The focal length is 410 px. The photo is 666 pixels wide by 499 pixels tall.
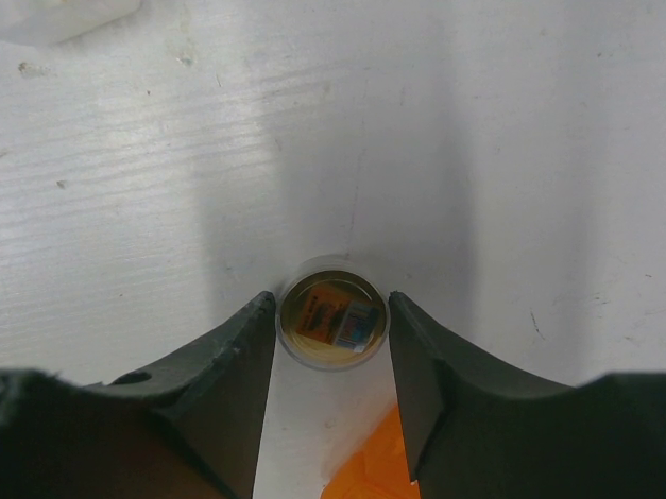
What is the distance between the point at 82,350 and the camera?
0.506ft

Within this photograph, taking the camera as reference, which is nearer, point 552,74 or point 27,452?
point 27,452

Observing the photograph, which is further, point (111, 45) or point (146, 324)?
point (146, 324)

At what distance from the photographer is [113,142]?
0.14 m

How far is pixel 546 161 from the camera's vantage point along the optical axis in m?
0.14

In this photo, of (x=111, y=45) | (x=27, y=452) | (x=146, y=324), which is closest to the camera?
(x=27, y=452)

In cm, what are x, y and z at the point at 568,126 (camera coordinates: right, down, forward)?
(8.1, -4.2, 14.0)

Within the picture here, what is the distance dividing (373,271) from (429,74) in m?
0.07

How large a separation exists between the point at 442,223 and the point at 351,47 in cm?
6.6

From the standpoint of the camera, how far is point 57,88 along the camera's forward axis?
0.13 m

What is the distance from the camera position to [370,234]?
0.482 feet

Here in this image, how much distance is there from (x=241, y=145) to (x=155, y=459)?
0.10m

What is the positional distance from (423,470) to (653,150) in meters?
0.14

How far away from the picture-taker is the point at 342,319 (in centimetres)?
13.8

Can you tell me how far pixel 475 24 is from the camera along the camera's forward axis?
0.429 feet

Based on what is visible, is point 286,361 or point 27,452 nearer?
point 27,452

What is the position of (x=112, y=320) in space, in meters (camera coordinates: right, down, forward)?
(-0.081, 0.026, 0.152)

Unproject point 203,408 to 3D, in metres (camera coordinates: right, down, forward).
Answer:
(-0.021, 0.026, 0.067)

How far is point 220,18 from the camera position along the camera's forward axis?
0.419ft

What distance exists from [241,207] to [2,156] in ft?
0.26

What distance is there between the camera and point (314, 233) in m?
0.15

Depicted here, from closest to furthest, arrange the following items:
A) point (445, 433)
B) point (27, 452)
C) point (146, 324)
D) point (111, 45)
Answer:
point (27, 452), point (445, 433), point (111, 45), point (146, 324)

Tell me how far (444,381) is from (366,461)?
0.329 ft
